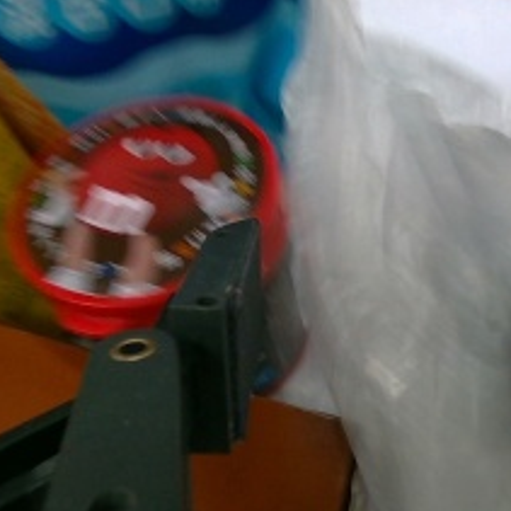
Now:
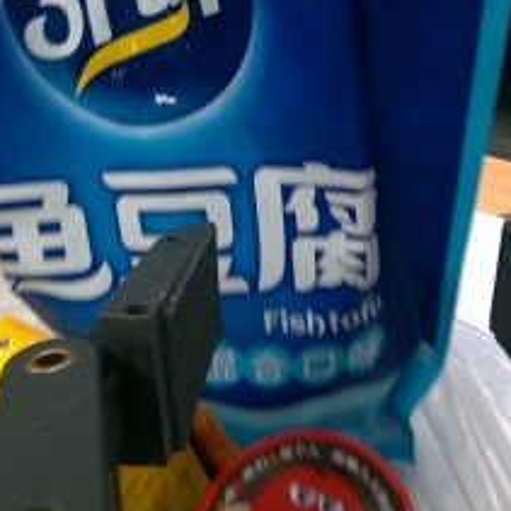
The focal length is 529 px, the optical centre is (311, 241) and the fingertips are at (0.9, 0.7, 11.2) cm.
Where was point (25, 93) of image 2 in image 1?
out of view
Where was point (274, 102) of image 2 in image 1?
out of view
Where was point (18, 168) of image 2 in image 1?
out of view
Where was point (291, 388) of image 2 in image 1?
[121, 36]
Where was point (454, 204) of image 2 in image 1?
out of view
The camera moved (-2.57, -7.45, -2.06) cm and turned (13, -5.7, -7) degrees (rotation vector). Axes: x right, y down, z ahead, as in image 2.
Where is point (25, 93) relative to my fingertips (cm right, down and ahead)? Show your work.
Same point in image 1: out of view, so can't triangulate
Depth by eye: about 13.0 cm
Right of the camera = (x - centre x) * depth / focal length = (25 - 311) * 13.0 / 529 = -7.0 cm
Down from the camera = (y - centre y) * depth / focal length = (93 - 241) * 13.0 / 529 = -3.6 cm
From the fingertips = (right, down, depth) - fingertips = (-7.0, -3.6, 13.0) - (0.9, 0.7, 11.2) = (-7.9, -4.3, 1.8) cm
Between the fingers? no
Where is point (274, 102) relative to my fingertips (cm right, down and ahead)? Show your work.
Same point in image 1: out of view, so can't triangulate
Depth by eye: about 12.4 cm
Right of the camera = (x - centre x) * depth / focal length = (274 - 311) * 12.4 / 529 = -0.9 cm
Down from the camera = (y - centre y) * depth / focal length = (102 - 241) * 12.4 / 529 = -3.3 cm
From the fingertips = (right, down, depth) - fingertips = (-0.9, -3.3, 12.4) - (0.9, 0.7, 11.2) = (-1.8, -4.0, 1.2) cm
Between the fingers? no
